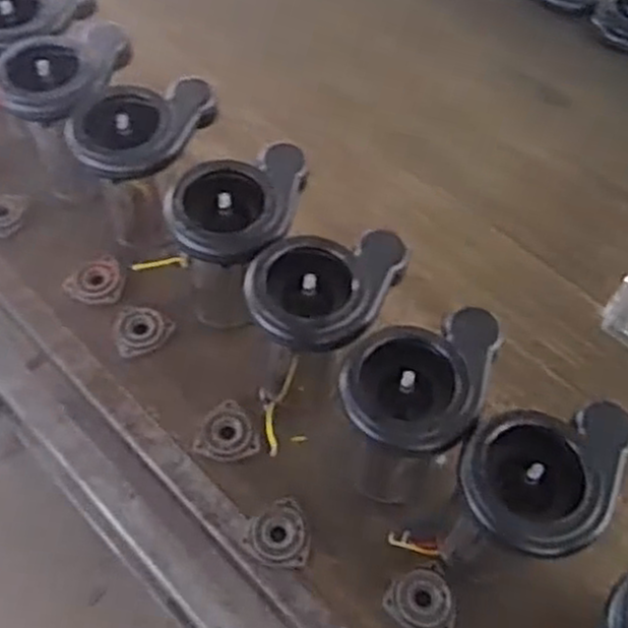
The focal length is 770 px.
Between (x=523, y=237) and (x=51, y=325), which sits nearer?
(x=51, y=325)

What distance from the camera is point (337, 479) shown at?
82.7 cm

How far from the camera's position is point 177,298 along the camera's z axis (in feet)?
3.004

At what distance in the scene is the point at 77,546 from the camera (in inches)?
61.03

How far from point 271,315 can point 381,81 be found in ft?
2.406

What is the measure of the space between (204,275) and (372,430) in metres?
0.326

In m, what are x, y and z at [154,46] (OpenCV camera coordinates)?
(-0.284, -0.479, 1.364)

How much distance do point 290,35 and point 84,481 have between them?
2.919 ft

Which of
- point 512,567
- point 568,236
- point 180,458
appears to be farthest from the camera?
point 568,236

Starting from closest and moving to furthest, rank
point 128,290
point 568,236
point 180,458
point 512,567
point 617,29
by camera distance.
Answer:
point 512,567 → point 180,458 → point 128,290 → point 568,236 → point 617,29

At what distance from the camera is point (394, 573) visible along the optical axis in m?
0.785

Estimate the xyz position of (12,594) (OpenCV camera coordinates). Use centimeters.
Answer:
(-58.7, 54.6, 154.0)

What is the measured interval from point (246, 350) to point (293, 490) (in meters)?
0.165

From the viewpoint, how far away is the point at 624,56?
130.3cm

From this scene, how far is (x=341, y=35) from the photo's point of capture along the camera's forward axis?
1343 millimetres

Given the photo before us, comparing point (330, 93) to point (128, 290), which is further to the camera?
point (330, 93)

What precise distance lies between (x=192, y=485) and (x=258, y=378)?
0.453ft

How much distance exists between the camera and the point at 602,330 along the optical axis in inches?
38.17

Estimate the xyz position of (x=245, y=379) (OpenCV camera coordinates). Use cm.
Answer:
(-7.8, 7.3, 88.2)

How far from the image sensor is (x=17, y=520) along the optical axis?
1569 mm

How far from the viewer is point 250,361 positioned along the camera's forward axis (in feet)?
2.898

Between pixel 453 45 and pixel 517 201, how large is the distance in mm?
302

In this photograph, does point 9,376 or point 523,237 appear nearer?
point 9,376
